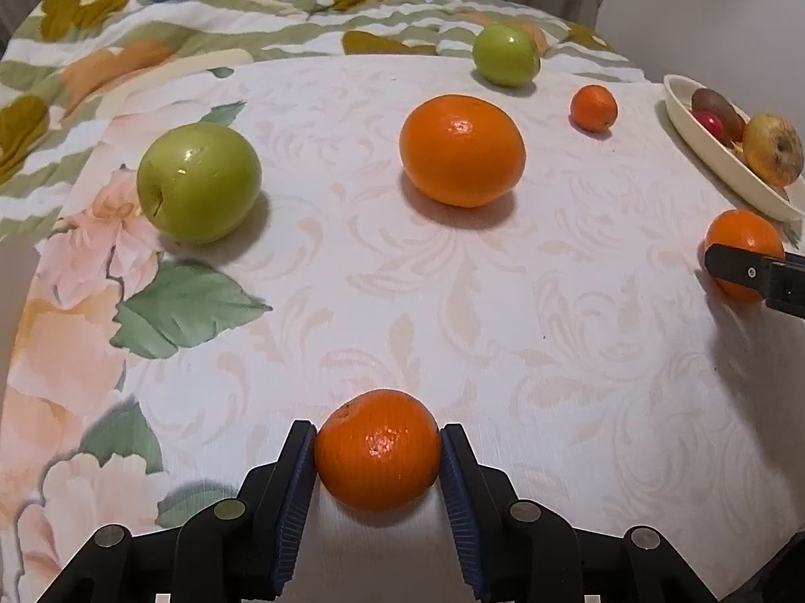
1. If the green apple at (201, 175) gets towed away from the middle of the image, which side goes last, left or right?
right
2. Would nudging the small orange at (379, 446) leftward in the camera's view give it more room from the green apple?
no
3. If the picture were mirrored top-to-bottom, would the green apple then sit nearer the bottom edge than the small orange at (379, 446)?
yes
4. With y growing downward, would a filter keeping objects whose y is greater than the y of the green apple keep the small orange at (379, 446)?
yes
